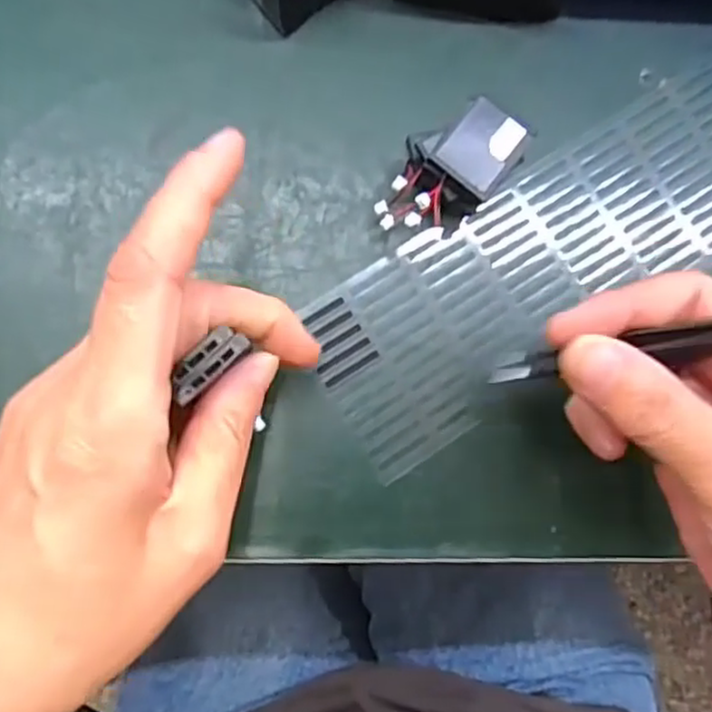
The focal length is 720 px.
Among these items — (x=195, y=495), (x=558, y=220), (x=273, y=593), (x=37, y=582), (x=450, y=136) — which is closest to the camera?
(x=37, y=582)

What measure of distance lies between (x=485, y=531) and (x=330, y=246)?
0.12m

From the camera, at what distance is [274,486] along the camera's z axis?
10.25 inches

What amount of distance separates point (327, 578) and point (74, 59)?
317 millimetres

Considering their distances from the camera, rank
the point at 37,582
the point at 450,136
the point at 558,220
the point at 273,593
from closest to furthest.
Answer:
the point at 37,582
the point at 450,136
the point at 558,220
the point at 273,593

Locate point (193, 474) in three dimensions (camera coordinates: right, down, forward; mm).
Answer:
(-45, 32, 199)

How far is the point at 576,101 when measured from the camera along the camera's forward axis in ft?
0.95

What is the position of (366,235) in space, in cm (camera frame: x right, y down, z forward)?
(0.4, -4.6, 27.3)

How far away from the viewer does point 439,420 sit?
27.2 centimetres

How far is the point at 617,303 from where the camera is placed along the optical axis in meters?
0.21

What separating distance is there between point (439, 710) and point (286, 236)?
279 mm

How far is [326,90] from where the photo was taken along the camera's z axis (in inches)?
10.94

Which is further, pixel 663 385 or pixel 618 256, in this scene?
pixel 618 256

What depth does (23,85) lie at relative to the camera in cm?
26.2

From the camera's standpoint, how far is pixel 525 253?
28.0 centimetres

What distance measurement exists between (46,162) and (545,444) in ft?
0.69

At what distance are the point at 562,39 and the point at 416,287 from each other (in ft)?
0.39

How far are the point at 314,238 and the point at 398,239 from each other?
0.104ft

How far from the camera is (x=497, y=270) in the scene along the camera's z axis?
279mm

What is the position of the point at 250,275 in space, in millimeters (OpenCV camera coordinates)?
(-39, -30, 267)

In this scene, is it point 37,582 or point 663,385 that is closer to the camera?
point 37,582

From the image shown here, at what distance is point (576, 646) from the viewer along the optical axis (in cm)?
41.6

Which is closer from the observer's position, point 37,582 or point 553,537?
point 37,582
